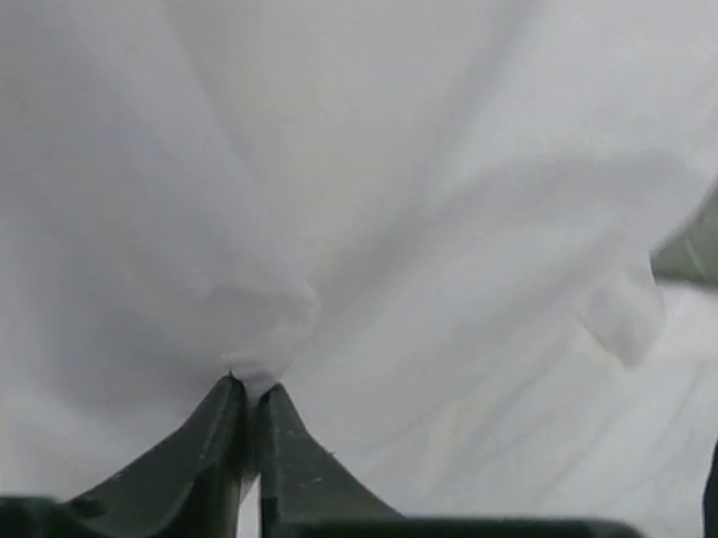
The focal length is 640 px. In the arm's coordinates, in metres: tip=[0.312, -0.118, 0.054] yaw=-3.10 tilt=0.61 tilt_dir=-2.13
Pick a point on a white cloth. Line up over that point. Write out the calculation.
White cloth: pixel (87, 168)
Where the gripper would land: (211, 335)
Error right in the picture ≈ -0.029 m
Error up in the picture ≈ 0.047 m
Picture right, in the arm's axes = (cos(yaw), sin(yaw)) = (cos(-3.10), sin(-3.10)) = (-0.999, -0.042)
Picture up, in the arm's axes = (-sin(yaw), cos(yaw)) = (0.042, -0.999)
Move = error right × picture right + error up × picture up = -0.029 × (-0.999, -0.042) + 0.047 × (0.042, -0.999) = (0.031, -0.046) m
Target = tip + move = (0.312, -0.118) + (0.031, -0.046) = (0.343, -0.164) m
Length of the move = √(0.031² + (-0.046)²) = 0.055 m
Lined up already (within 0.02 m)? 0.055 ≥ 0.02, so no
